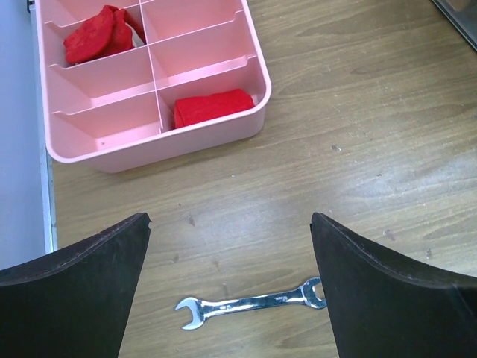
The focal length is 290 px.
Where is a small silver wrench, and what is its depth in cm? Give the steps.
Location: (203, 309)
Edge pixels: (191, 313), (315, 293)
Span in the image = sqrt((315 - 191)^2 + (313 - 293)^2) = 126 px
Physical span: about 13.8 cm
Depth = focal length * physical span / span in the image = 290 * 13.8 / 126 = 31.8 cm
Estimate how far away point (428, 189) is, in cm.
32.8
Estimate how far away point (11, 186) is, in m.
0.367
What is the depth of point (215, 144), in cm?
35.2
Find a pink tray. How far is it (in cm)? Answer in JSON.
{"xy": [108, 107], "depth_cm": 32.5}
